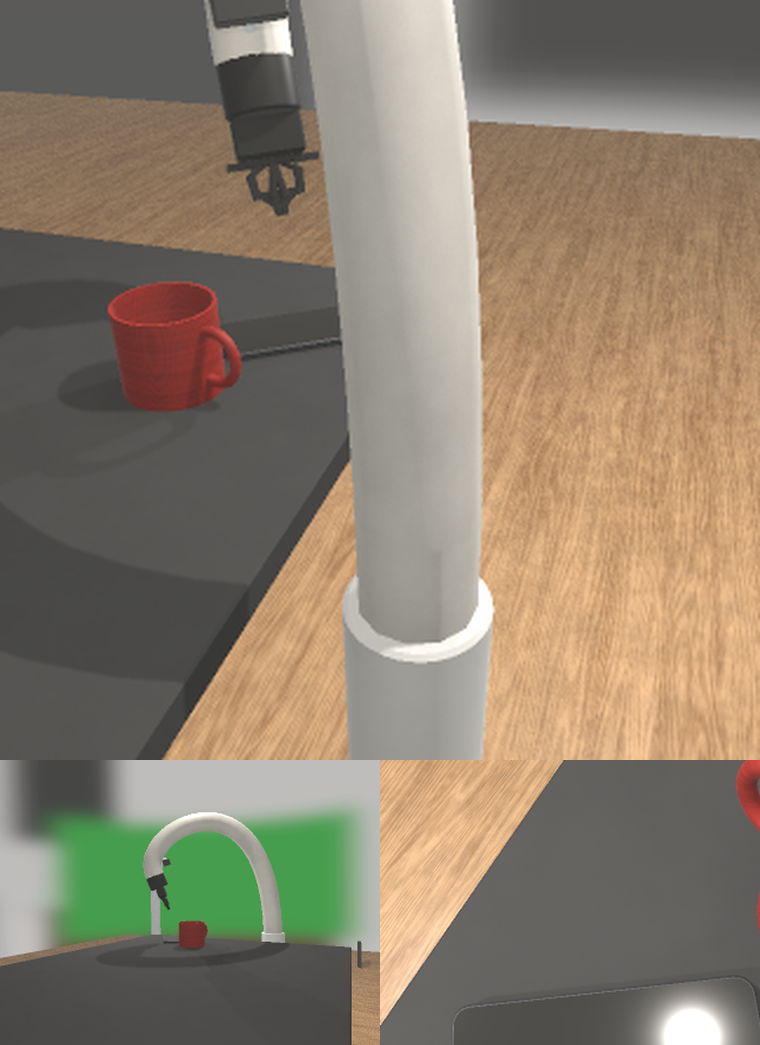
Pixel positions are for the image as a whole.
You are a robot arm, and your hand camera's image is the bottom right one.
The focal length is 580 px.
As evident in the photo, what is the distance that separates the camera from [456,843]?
120.8cm

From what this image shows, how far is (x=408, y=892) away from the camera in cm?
118.8

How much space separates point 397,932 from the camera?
116.4 centimetres

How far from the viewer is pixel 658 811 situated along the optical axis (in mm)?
318
